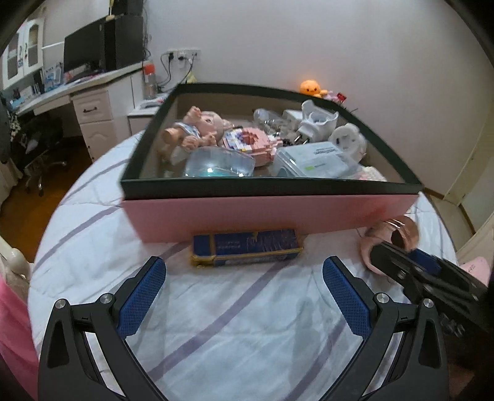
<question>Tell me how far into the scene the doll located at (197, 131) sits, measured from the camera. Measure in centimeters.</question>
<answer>About 18.3 centimeters.</answer>
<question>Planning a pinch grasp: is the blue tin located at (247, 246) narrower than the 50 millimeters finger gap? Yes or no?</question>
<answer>Yes.</answer>
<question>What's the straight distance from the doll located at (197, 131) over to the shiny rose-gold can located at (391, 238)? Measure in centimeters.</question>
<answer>About 22.1 centimeters apart.</answer>
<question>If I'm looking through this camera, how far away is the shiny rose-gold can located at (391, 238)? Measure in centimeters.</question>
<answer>It's 13.7 centimeters away.</answer>
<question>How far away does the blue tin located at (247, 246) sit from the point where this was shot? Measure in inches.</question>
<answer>Roughly 5.0 inches from the viewpoint.</answer>
